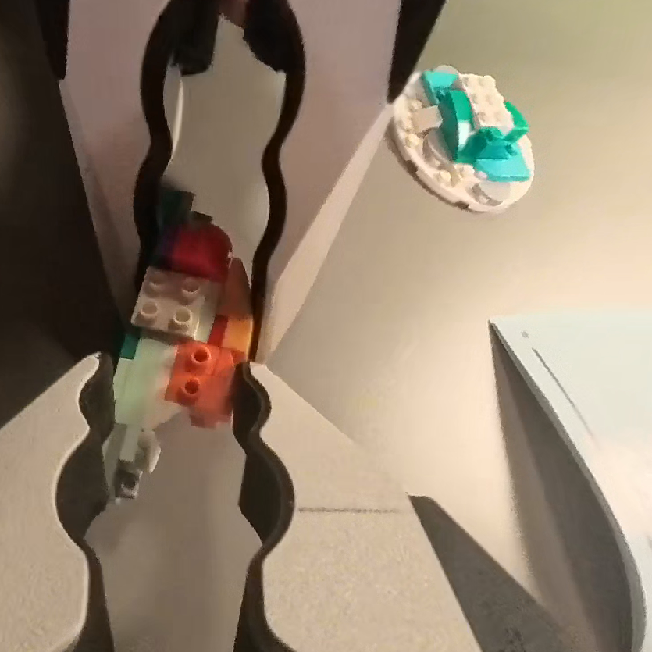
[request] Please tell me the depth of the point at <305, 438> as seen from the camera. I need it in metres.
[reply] Somewhere near 0.107m.
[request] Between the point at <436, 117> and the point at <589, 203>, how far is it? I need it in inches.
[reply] That's roughly 3.2in.
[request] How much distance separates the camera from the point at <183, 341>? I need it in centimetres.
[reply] Estimated at 14.4cm.
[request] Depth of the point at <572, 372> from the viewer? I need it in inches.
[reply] Approximately 9.4in.
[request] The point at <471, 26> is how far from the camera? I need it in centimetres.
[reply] That's 32.3cm.
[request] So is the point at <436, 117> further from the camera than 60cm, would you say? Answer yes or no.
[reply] no
